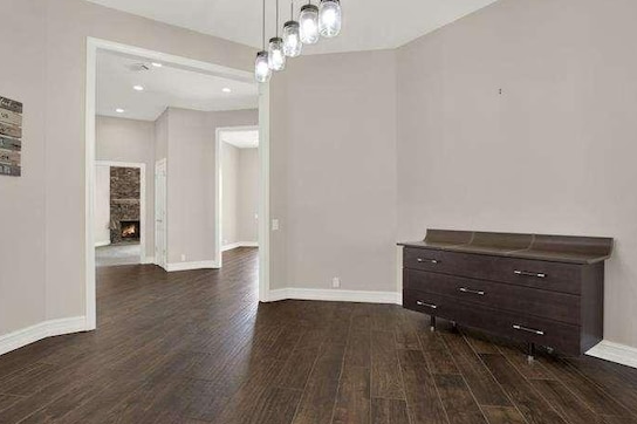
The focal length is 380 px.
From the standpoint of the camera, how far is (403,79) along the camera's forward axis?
4561mm

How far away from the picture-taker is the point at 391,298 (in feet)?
15.3

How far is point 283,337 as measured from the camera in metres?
3.37

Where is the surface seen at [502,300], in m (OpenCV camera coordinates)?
(1.47, 0.71, 3.07)

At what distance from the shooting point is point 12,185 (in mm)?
3026

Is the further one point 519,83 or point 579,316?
point 519,83

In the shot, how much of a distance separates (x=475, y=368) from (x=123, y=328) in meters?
3.13

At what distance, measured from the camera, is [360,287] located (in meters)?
4.76

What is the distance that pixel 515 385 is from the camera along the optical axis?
2497 mm

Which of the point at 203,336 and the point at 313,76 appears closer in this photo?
the point at 203,336

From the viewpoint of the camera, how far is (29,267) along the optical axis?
318cm

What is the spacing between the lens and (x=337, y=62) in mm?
4772

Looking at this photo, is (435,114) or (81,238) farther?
(435,114)

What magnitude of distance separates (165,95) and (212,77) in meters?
1.35

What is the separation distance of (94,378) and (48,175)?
195 centimetres

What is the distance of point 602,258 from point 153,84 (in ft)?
20.1

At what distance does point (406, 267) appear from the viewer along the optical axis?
3860mm

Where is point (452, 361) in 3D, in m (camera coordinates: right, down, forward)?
(1.01, 1.13, 2.90)

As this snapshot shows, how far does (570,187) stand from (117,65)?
18.0ft

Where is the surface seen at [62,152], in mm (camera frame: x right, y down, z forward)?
(-2405, -556, 3435)

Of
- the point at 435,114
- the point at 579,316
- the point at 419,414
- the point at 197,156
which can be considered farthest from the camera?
the point at 197,156

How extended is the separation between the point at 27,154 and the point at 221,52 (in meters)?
2.33

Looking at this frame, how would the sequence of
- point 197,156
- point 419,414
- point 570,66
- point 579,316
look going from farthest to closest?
point 197,156 → point 570,66 → point 579,316 → point 419,414
